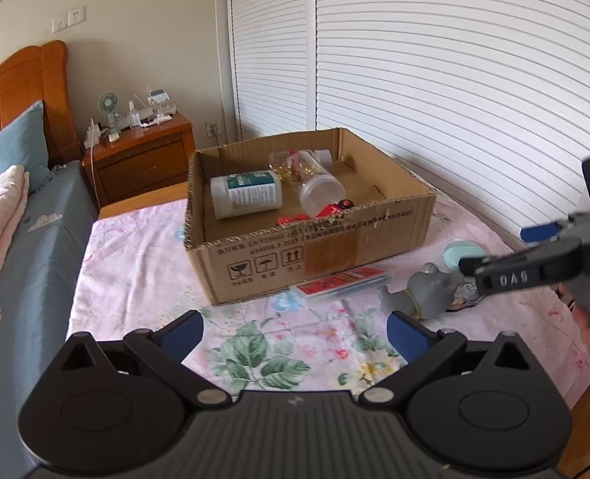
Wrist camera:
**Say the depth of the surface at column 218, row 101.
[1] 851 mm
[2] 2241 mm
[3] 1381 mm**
3

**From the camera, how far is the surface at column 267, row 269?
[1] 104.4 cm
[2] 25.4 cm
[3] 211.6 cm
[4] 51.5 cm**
2

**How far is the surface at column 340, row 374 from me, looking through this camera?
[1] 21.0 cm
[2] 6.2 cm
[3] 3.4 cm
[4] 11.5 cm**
1

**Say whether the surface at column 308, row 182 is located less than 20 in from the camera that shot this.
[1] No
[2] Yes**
2

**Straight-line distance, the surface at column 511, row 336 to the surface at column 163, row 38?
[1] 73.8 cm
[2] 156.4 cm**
2

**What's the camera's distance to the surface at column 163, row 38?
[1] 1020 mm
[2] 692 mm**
1

